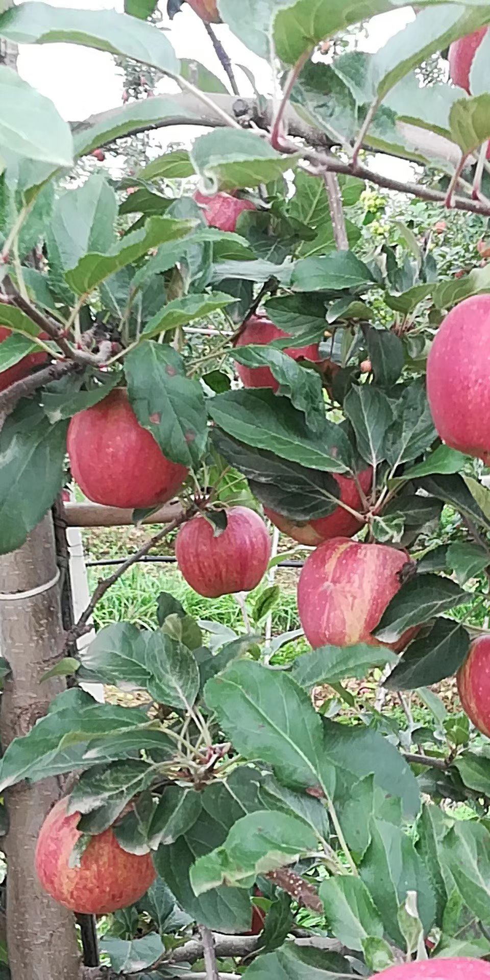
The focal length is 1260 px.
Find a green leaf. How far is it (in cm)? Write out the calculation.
Position in the image: (280, 429)
Opposite edges: (211, 400), (351, 460)
Size in pixels = sqrt((351 - 211)**2 + (460 - 400)**2) = 152 px
Physical size ~ 9.4 cm
Depth = focal length * physical size / size in pixels = 1260 * 9.4 / 152 = 77.9 cm
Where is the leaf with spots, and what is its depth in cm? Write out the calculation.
Position in the image: (168, 402)
Opposite edges: (141, 344), (196, 465)
Size in pixels = sqrt((196 - 141)**2 + (465 - 344)**2) = 133 px
Physical size ~ 7.5 cm
Depth = focal length * physical size / size in pixels = 1260 * 7.5 / 133 = 71.1 cm
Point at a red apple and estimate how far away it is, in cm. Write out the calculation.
Position in the image: (120, 457)
Opposite edges: (78, 412), (163, 503)
Size in pixels = sqrt((163 - 78)**2 + (503 - 412)**2) = 125 px
Physical size ~ 7.6 cm
Depth = focal length * physical size / size in pixels = 1260 * 7.6 / 125 = 76.6 cm
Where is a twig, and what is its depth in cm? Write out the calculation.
Position in the image: (115, 578)
Opposite edges: (60, 655), (189, 508)
Size in pixels = sqrt((189 - 60)**2 + (655 - 508)**2) = 196 px
Physical size ~ 14.4 cm
Depth = focal length * physical size / size in pixels = 1260 * 14.4 / 196 = 92.6 cm
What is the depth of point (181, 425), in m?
0.71
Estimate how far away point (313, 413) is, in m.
0.77
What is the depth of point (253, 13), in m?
0.67
